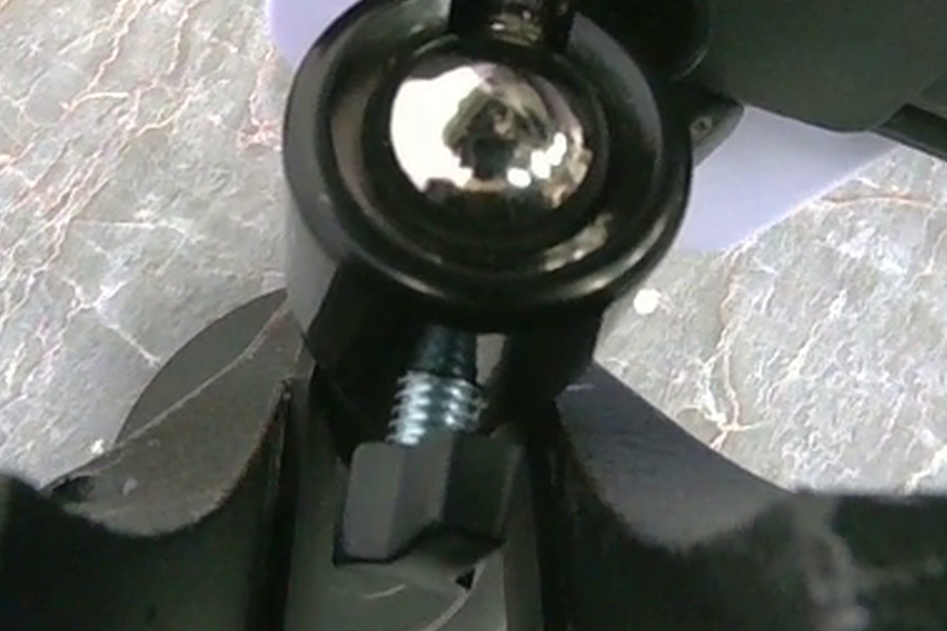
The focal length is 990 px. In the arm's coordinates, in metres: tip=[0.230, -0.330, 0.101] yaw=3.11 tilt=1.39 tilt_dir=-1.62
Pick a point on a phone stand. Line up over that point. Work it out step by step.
Phone stand: at (484, 143)
Going straight down, the gripper lands at: (424, 304)
Error right in the picture ≈ -0.001 m
Error up in the picture ≈ -0.019 m (measured parallel to the ground, though from here the point appears above the landing spot)
Picture right, in the arm's axes = (cos(yaw), sin(yaw)) = (cos(3.11), sin(3.11)) = (-1.000, 0.032)
Picture up, in the arm's axes = (-sin(yaw), cos(yaw)) = (-0.032, -1.000)
Move = error right × picture right + error up × picture up = -0.001 × (-1.000, 0.032) + (-0.019) × (-0.032, -1.000) = (0.002, 0.019) m
Target = tip + move = (0.230, -0.330) + (0.002, 0.019) = (0.232, -0.311) m
Length of the move = √(0.002² + 0.019²) = 0.019 m
Lined up before moving (within 0.02 m)? 0.019 < 0.02, so yes
